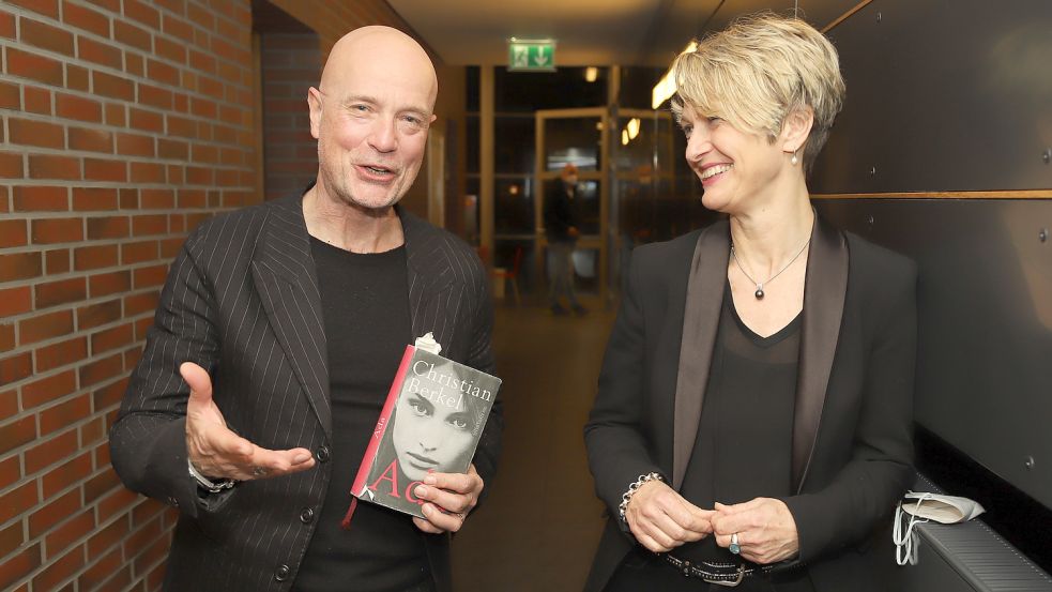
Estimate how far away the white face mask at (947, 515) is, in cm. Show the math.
Endpoints: (896, 563), (976, 501)
Physical size ≈ 18.8 cm
Size in pixels = √((976 - 896)² + (563 - 501)²) = 101 px
Focal length ≈ 890 px
Depth = focal length × physical size / size in pixels = 890 × 18.8 / 101 = 165.7 cm
